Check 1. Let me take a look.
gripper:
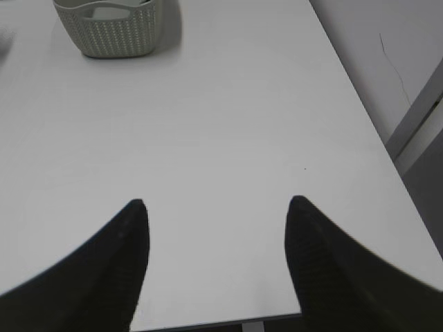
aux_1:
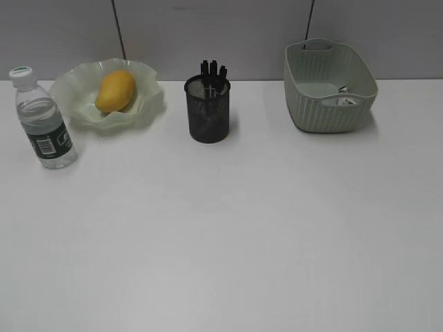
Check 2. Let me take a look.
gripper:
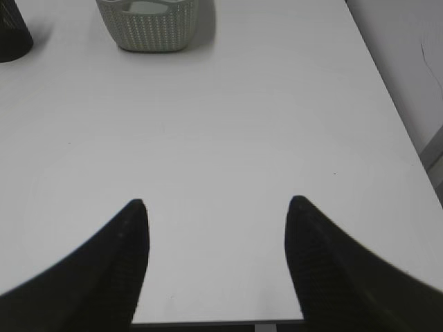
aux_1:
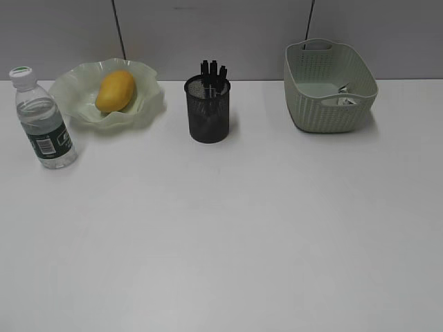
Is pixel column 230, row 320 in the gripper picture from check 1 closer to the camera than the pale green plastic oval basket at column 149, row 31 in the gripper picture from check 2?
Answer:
Yep
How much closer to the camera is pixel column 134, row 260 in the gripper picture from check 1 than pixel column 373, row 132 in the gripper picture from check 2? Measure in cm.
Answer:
34.1 centimeters
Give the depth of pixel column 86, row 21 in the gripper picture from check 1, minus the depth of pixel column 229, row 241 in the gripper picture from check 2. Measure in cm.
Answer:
12.2 centimeters
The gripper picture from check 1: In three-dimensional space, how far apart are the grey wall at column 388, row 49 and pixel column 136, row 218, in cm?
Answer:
About 46.0 centimeters
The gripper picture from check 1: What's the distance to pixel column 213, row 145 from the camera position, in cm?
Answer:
About 42.7 centimeters
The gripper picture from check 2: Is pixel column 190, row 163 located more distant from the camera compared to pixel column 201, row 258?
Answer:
Yep
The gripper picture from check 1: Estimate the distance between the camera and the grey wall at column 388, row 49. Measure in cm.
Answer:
About 45.7 centimeters
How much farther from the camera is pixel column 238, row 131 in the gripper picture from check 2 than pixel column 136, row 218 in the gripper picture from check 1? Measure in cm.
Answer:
33.7 centimeters
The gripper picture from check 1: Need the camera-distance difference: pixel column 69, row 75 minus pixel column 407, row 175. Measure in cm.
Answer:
About 7.3 centimeters
